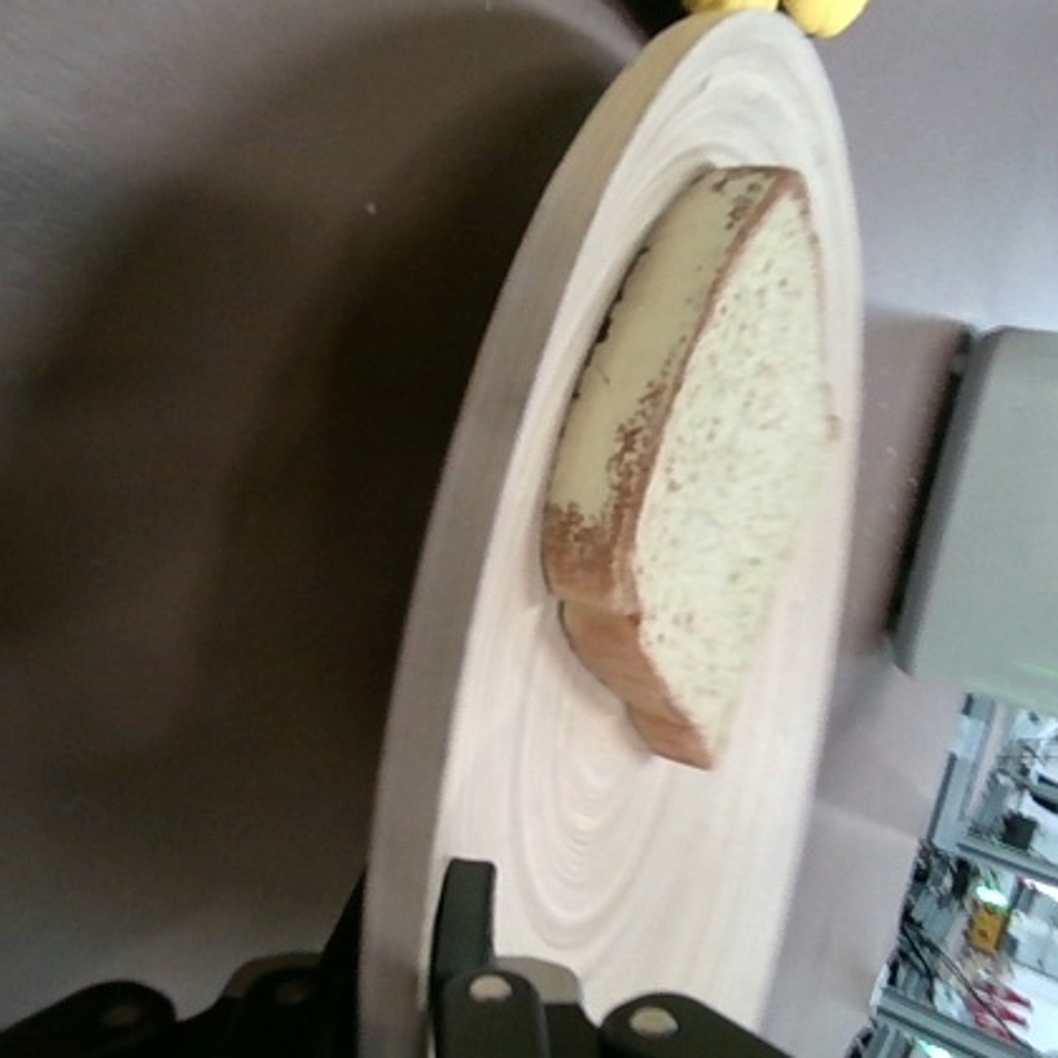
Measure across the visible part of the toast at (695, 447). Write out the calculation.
Actual size ≈ 11.0 cm
Endpoints: (603, 685), (800, 181)
Size in the image = sqrt((800 - 603)^2 + (685 - 181)^2) = 541 px
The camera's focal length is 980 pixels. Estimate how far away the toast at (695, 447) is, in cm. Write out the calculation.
Depth = focal length * actual size / size in the image = 980 * 11.0 / 541 = 19.9 cm
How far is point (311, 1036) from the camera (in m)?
0.108
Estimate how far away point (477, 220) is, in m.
0.195
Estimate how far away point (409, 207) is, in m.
0.178
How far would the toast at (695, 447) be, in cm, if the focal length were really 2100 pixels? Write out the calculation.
Depth = focal length * actual size / size in the image = 2100 * 11.0 / 541 = 42.7 cm
